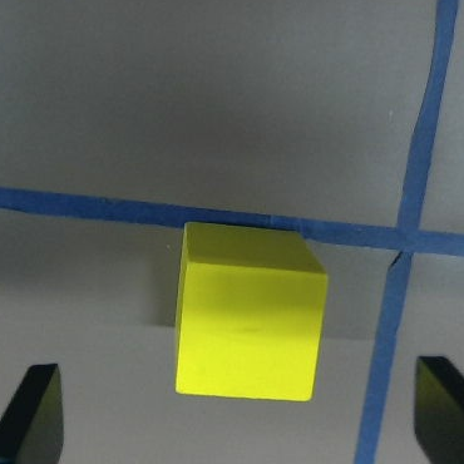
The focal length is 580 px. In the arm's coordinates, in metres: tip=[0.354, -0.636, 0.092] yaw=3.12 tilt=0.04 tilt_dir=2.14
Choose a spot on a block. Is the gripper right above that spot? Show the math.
Block: pixel (253, 285)
Going straight down, the gripper lands at: (223, 313)
Gap right in the picture ≈ 0.011 m
Gap up in the picture ≈ 0.009 m
Picture right, in the arm's axes = (cos(yaw), sin(yaw)) = (cos(3.12), sin(3.12)) = (-1.000, 0.022)
Picture up, in the arm's axes = (-sin(yaw), cos(yaw)) = (-0.022, -1.000)
Move = gap right * picture right + gap up * picture up = 0.011 * (-1.000, 0.022) + 0.009 * (-0.022, -1.000) = (-0.011, -0.009) m
Goal = tip + move = (0.354, -0.636) + (-0.011, -0.009) = (0.343, -0.645) m
Distance to move = sqrt((-0.011)^2 + (-0.009)^2) = 0.014 m
Lined up (within 0.02 m)? 0.014 < 0.02, so yes
